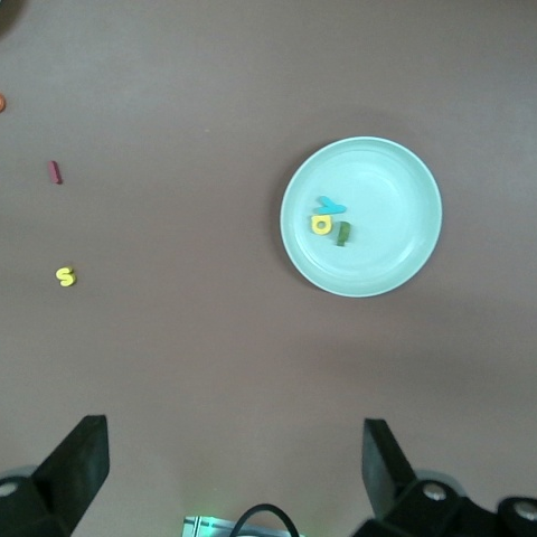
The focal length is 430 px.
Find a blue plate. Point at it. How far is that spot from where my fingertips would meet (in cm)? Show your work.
Where the fingertips would meet: pixel (239, 427), depth ~ 16.4 cm
Blue plate: pixel (373, 176), depth ~ 54.1 cm
Ahead = object depth - fingertip depth = 54.1 - 16.4 = 37.7 cm
Right of the fingertips ~ 14.2 cm
Down from the fingertips ~ -17.7 cm
Distance = sqrt(ahead**2 + right**2 + down**2) = sqrt(37.7**2 + 14.2**2 + (-17.7)**2) = 44.0 cm
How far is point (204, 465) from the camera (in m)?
0.658
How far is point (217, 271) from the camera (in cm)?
58.1
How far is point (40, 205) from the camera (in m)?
0.563
